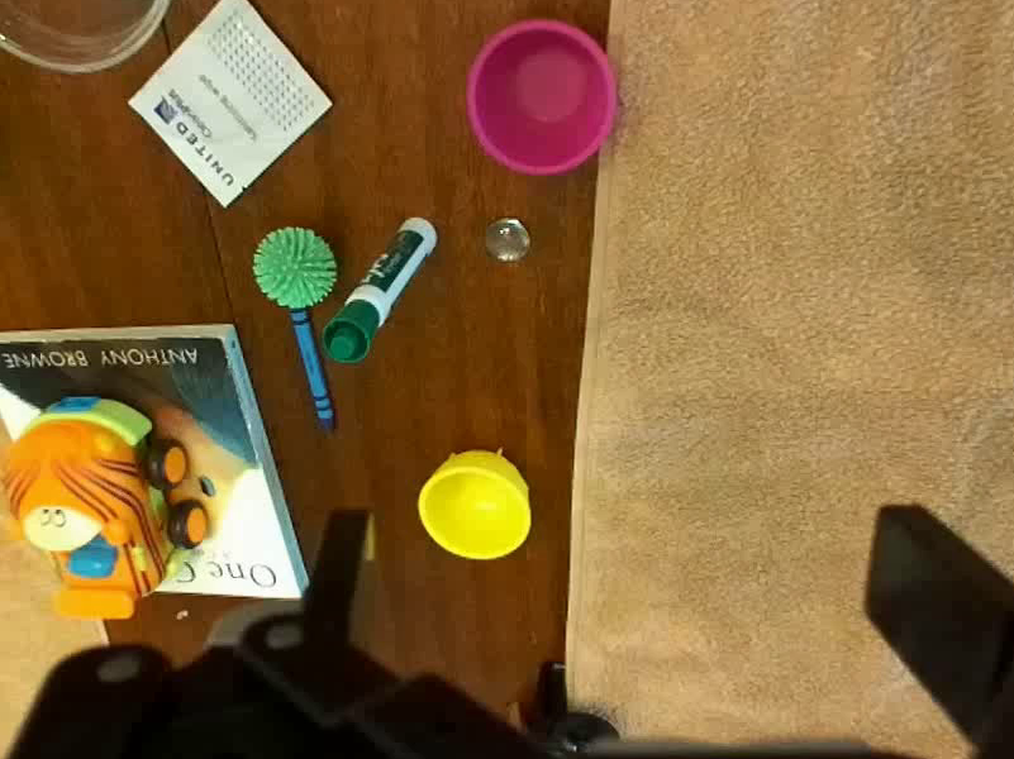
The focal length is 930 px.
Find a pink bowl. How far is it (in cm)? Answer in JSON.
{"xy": [543, 75], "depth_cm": 39.5}
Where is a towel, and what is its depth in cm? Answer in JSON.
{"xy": [920, 315], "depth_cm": 41.6}
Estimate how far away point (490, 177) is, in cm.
42.8
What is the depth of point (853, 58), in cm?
36.6
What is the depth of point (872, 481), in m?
0.47
